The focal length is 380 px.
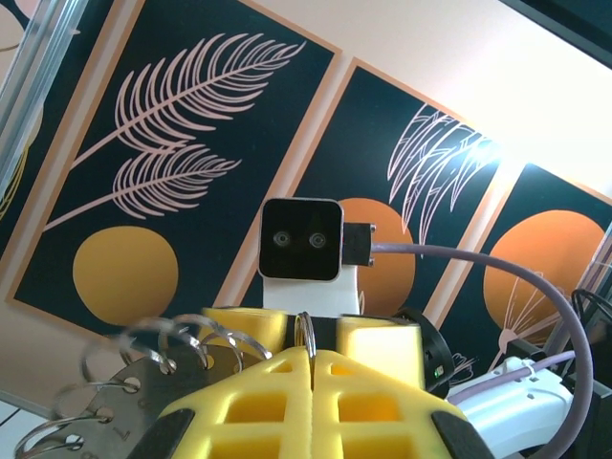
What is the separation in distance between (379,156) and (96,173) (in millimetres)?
478

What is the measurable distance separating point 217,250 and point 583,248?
2.208ft

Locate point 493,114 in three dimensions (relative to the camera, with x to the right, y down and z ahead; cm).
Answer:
(33.3, -20.6, 65.8)

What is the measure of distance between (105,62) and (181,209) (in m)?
0.26

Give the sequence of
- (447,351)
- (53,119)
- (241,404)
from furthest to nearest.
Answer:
(53,119), (447,351), (241,404)

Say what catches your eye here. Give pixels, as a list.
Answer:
- thin hoop [306,330]

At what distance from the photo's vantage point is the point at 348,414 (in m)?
0.07

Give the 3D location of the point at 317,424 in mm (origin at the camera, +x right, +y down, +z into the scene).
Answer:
(2, 31, 61)

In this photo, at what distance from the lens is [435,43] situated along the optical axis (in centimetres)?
63.8

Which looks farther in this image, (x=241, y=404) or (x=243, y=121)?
(x=243, y=121)

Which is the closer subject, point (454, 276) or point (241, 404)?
point (241, 404)

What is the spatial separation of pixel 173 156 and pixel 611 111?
0.78 metres

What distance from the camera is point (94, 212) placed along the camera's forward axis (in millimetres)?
632

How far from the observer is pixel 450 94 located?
2.129 feet

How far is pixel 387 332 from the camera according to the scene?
4.33 inches

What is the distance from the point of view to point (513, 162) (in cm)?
67.1

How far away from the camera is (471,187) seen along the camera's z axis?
2.201ft

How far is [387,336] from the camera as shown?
11.0cm
